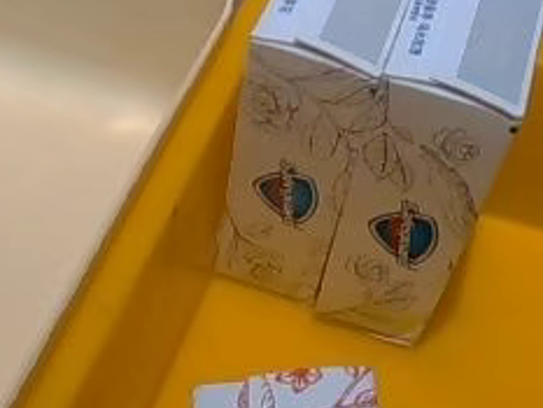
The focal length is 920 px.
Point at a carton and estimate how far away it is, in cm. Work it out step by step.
Pixel: (460, 71)
Edge pixels: (382, 128), (498, 171)
Apparent size = sqrt((498 - 382)^2 + (171 - 128)^2) = 124 px
Physical size: about 3.1 cm
Depth = focal length * physical size / apparent size = 920 * 3.1 / 124 = 23.0 cm
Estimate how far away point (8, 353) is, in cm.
29.7
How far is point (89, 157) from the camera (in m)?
0.35
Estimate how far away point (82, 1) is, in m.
0.34
